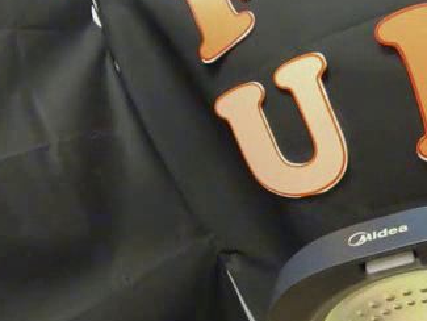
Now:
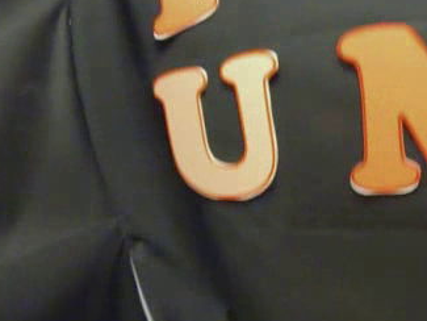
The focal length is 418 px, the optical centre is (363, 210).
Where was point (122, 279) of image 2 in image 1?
[223, 292]
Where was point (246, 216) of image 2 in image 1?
[327, 207]
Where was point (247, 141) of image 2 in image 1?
[315, 138]
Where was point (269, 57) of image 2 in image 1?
[316, 57]
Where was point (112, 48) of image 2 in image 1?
[164, 80]
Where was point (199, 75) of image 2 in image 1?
[255, 88]
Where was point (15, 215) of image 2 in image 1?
[110, 245]
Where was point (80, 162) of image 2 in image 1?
[161, 189]
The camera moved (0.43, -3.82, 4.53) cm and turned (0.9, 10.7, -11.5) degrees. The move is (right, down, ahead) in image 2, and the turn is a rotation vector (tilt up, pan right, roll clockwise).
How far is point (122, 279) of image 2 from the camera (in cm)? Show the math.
In image 1: (223, 292)
Lens distortion: too large to triangulate
Estimated depth ≈ 94.8 cm
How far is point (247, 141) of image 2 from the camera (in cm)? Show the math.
In image 1: (315, 138)
Lens distortion: too large to triangulate
Estimated depth ≈ 77.1 cm
